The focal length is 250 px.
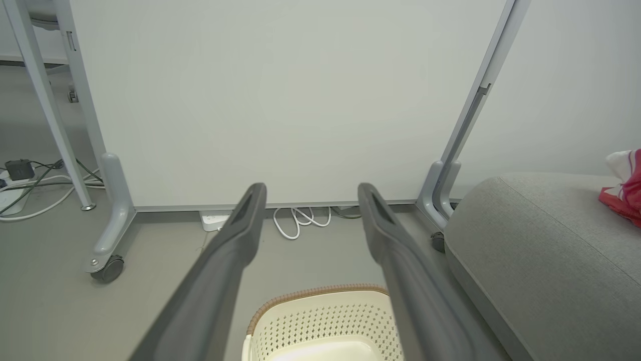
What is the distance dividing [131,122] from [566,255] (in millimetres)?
905

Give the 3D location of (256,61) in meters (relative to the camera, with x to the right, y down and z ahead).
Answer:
(-0.140, -0.251, 0.544)

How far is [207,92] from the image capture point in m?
0.557

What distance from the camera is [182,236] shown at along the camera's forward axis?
70.7cm

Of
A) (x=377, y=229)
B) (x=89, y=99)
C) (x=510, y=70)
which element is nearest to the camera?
(x=377, y=229)

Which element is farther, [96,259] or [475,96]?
[475,96]

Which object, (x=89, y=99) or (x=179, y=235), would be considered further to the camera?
(x=179, y=235)

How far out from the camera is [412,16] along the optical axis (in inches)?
22.10

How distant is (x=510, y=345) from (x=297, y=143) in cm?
65.2

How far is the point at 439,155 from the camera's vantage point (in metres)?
0.807

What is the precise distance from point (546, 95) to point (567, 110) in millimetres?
141

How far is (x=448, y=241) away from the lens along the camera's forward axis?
650 mm

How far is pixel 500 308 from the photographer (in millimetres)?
487

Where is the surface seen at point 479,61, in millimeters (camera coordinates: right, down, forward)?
(444, -307, 657)

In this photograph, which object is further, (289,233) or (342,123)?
(289,233)

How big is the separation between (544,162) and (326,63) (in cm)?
95.7

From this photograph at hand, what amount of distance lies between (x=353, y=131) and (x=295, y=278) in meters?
0.430

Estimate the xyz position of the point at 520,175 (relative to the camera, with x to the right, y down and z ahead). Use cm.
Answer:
(47.3, 0.6, 55.7)

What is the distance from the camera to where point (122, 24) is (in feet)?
1.501

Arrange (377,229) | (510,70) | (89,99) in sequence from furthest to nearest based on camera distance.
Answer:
1. (510,70)
2. (89,99)
3. (377,229)

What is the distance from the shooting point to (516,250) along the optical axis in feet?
1.529

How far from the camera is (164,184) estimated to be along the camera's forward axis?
656mm

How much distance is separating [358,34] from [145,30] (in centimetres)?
44.7
